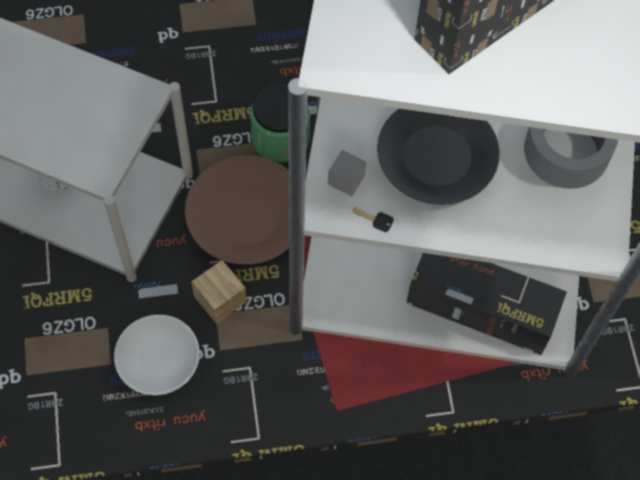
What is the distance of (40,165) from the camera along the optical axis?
1.618 meters

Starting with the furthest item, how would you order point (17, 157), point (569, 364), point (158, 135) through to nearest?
point (158, 135) → point (569, 364) → point (17, 157)

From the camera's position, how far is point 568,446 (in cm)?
268.3

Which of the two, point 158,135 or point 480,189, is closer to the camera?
point 480,189

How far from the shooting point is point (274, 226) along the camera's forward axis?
186.1 cm

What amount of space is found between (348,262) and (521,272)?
255 millimetres

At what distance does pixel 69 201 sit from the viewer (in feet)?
6.118

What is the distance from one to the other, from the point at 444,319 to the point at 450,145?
1.119 feet

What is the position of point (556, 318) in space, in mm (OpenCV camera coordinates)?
(327, 109, 1718)

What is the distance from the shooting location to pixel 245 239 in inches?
72.88

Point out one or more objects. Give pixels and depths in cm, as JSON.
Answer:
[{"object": "block", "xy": [347, 173], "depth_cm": 149.1}, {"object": "plate", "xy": [437, 155], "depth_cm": 153.9}]

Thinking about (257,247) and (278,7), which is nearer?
(257,247)

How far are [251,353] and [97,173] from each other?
355 mm

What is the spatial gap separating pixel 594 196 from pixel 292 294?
16.43 inches

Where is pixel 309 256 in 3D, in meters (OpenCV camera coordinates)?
(-0.015, 0.024, 1.833)

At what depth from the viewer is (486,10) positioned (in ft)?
3.793

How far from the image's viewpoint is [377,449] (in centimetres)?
267.1

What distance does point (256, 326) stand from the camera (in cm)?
179.8
